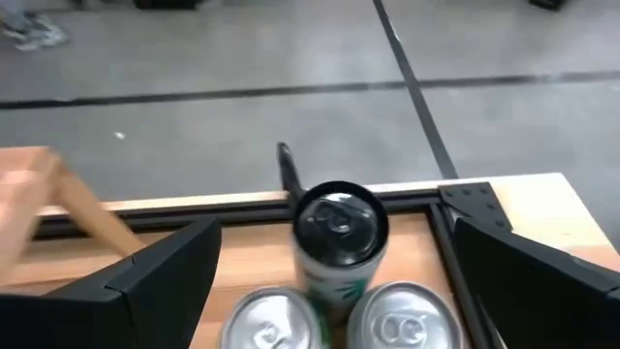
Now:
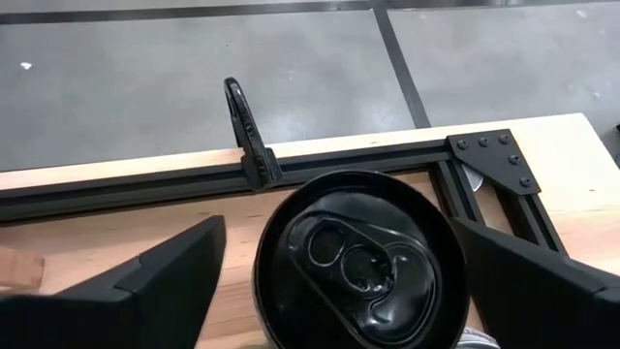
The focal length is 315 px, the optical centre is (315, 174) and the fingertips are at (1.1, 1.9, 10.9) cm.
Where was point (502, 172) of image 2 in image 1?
[480, 213]
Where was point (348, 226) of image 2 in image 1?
[335, 204]
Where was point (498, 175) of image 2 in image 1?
[477, 216]
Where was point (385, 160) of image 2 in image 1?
[391, 201]
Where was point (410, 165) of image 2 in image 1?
[408, 205]
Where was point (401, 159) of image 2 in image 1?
[402, 201]
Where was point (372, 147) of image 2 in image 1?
[383, 192]
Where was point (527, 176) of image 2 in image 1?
[501, 218]
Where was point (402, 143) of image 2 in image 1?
[405, 190]
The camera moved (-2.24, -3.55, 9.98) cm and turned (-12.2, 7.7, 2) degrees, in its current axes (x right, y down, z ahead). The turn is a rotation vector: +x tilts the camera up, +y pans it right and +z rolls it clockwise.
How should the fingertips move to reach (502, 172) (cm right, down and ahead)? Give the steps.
Match in image 1: (480, 213)
Lens distortion: small
Corrected for the turn = (480, 213) rotated by (12.2, -7.7, -2) degrees = (429, 141)
Disparity in x = 429 - 502 = -73 px
Pixels from centre = 429 - 315 = 114 px
Depth = (focal length * move right - pixels from centre * move ahead) / disparity = (315 * (-2.24) - 114 * 9.98) / (-73) = (-705.6 - 1137.72) / (-73) = -1843.32 / (-73) = 25.3 cm
Right of the camera = (x - centre x) * depth / focal length = (502 - 315) * 25.3 / 315 = 15.0 cm
Down from the camera = (y - centre y) * depth / focal length = (172 - 174) * 25.3 / 315 = -0.2 cm
From the fingertips = (right, down, depth) - fingertips = (15.0, -0.2, 25.3) - (1.1, 1.9, 10.9) = (13.9, -2.1, 14.4) cm
Between the fingers? no
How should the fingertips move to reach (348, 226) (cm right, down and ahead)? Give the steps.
Match in image 1: (335, 204)
Lens distortion: small
Corrected for the turn = (335, 204) rotated by (12.2, -7.7, -2) degrees = (292, 137)
Disparity in y = 137 - 226 = -89 px
Pixels from centre = 137 - 174 = -37 px
Depth = (focal length * move down - pixels from centre * move ahead) / disparity = (315 * (-3.55) - (-37) * 9.98) / (-89) = (-1118.25 - (-369.26)) / (-89) = -748.99 / (-89) = 8.4 cm
Right of the camera = (x - centre x) * depth / focal length = (348 - 315) * 8.4 / 315 = 0.9 cm
Down from the camera = (y - centre y) * depth / focal length = (226 - 174) * 8.4 / 315 = 1.4 cm
From the fingertips = (right, down, depth) - fingertips = (0.9, 1.4, 8.4) - (1.1, 1.9, 10.9) = (-0.2, -0.5, -2.5) cm
Between the fingers? maybe
